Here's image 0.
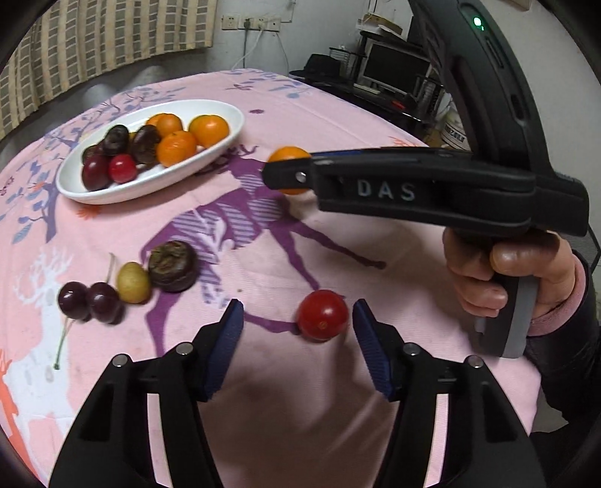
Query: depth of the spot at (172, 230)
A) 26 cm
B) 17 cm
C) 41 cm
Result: B
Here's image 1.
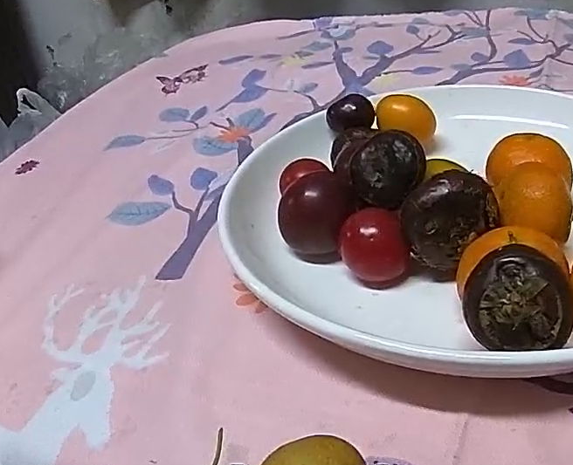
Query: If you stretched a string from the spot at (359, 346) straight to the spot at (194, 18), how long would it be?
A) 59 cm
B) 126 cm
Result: B
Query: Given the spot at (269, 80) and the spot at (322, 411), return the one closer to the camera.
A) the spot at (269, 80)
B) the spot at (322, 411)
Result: B
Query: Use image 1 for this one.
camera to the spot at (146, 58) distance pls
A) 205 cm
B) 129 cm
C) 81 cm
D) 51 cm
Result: B
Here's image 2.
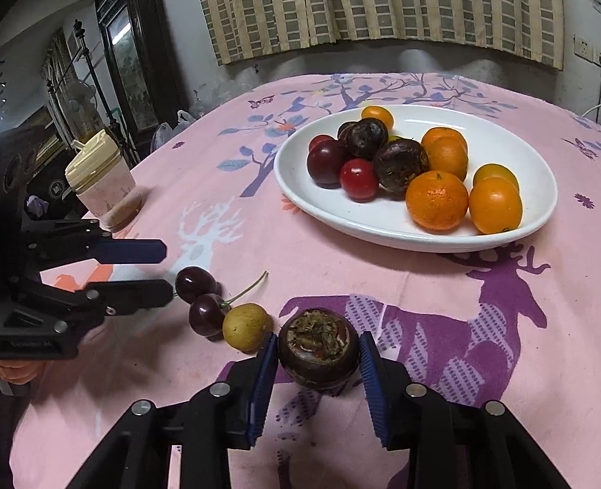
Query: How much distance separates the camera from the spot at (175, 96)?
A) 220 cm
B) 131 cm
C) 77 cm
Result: B
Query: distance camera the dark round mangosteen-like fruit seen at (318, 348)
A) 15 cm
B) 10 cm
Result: B
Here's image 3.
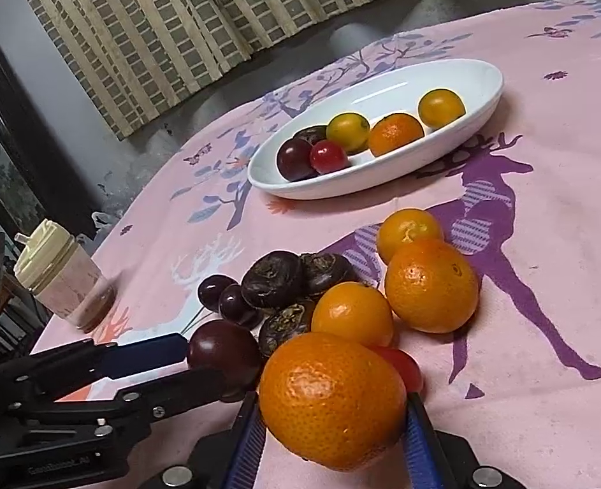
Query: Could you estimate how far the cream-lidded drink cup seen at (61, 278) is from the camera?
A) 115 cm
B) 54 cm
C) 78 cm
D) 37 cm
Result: D
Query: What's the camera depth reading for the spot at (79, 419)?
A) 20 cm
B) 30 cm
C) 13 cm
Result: C
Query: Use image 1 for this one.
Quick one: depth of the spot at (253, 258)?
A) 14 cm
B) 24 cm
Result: B
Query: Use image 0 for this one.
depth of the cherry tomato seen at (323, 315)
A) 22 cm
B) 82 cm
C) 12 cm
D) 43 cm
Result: C
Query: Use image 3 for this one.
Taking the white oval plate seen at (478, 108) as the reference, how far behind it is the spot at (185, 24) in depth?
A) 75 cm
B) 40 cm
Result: A
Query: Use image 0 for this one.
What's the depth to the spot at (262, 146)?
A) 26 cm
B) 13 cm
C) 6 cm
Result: A
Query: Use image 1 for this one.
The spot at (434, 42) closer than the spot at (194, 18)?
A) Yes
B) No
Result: A
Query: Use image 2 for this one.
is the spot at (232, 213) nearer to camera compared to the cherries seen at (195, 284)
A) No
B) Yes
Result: A
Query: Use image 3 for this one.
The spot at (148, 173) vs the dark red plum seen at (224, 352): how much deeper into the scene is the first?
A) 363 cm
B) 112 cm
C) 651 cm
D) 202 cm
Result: B
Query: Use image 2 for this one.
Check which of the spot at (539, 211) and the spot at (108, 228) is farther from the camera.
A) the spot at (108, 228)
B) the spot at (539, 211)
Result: A
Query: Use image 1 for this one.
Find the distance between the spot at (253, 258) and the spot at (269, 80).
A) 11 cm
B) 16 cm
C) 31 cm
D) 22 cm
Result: C
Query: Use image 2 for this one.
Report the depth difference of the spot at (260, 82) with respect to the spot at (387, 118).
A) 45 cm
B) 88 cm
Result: B
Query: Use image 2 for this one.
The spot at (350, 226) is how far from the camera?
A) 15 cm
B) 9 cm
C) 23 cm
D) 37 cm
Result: A
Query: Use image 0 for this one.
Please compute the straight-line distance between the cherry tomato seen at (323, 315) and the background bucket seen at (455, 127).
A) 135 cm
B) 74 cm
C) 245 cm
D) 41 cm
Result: A
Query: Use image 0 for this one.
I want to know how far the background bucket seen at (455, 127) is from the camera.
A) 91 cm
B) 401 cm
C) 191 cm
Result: A
